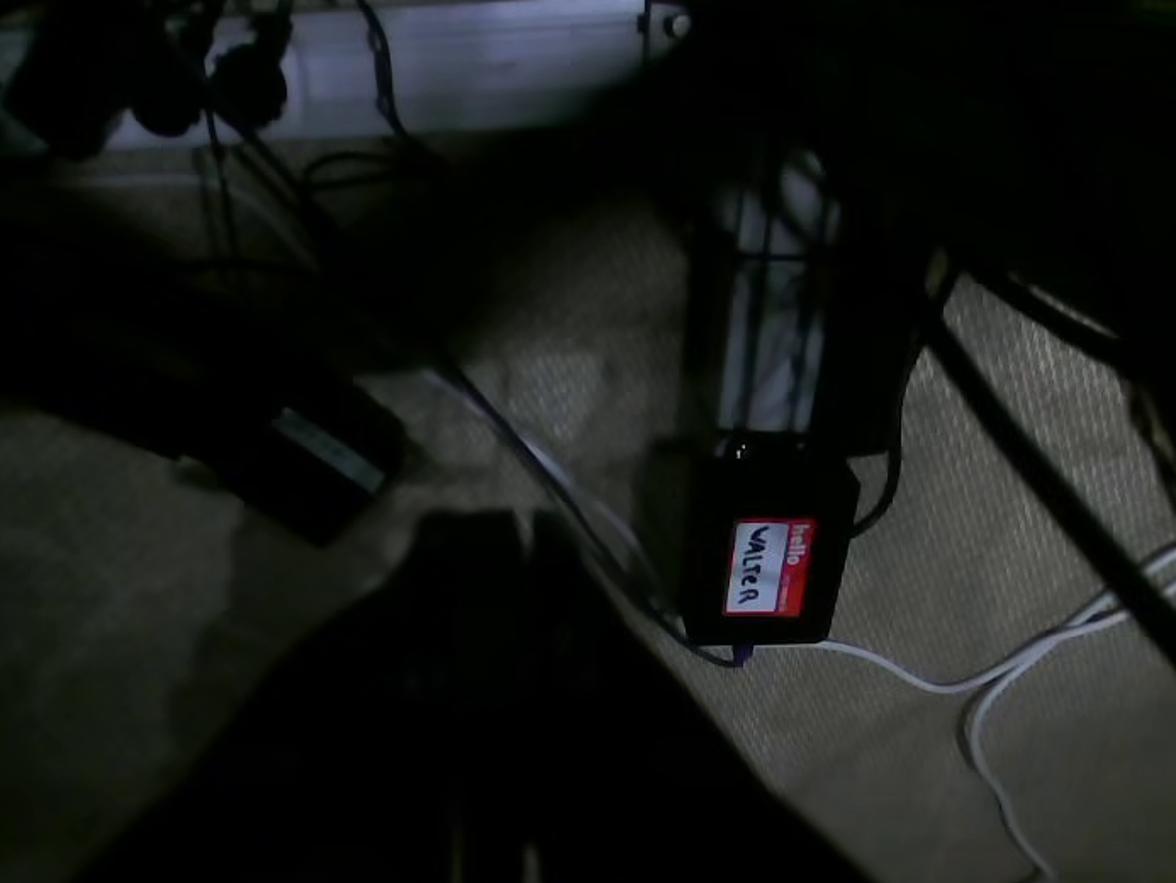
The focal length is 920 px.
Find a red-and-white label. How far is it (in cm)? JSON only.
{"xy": [767, 583], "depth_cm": 60.4}
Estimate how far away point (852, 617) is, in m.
0.72
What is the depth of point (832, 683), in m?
0.76
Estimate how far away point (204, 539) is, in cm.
65.4
